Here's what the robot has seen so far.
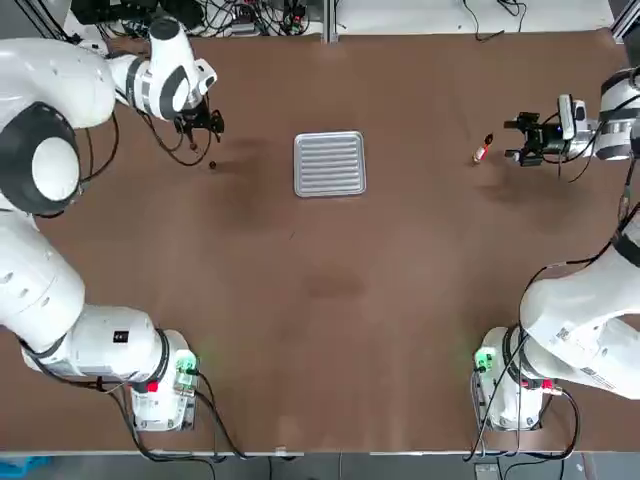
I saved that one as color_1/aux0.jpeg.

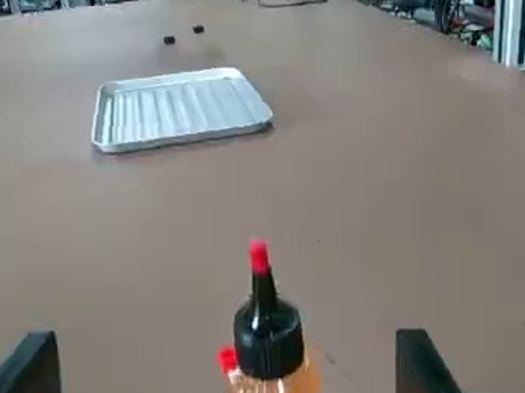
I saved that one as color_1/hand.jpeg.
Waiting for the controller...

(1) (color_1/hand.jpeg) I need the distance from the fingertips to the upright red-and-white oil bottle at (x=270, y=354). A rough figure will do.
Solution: approx 3 cm
